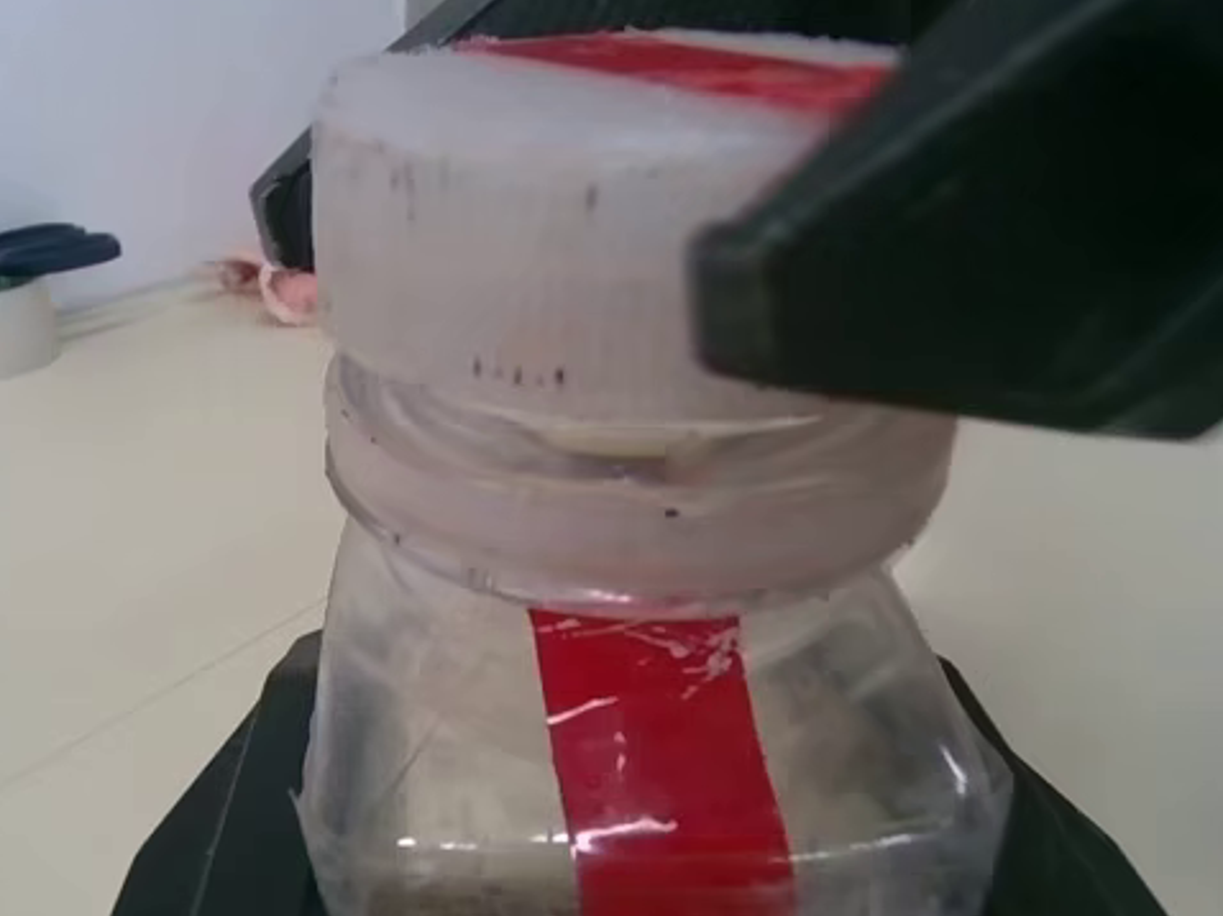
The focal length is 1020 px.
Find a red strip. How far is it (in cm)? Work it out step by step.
Pixel: (658, 753)
Opposite edges: (579, 895), (788, 869)
Span in pixels = √((788 − 579)² + (895 − 869)²) = 211 px
True span ≈ 1.2 cm
Depth = focal length × true span / span in pixels = 1020 × 1.2 / 211 = 5.8 cm
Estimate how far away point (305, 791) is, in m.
0.066
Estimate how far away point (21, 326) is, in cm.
55.2
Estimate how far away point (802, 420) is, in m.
0.055
